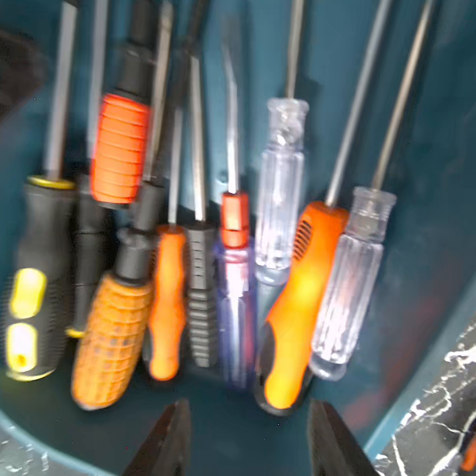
[INFO] the ribbed orange handle at (117,164) from gripper fingertips: 4.0 inches
[INFO] gripper lateral delta to the black-and-yellow screwdriver at (37,301): left 3.7 inches
[INFO] fingers-to-smooth orange handle at (319,229) vertical offset, gripper frame: up 1.2 inches
[INFO] left or right from the jaws to the smooth orange handle at (319,229): right
[INFO] camera depth of the black-and-yellow screwdriver at (37,301): 5.5 inches
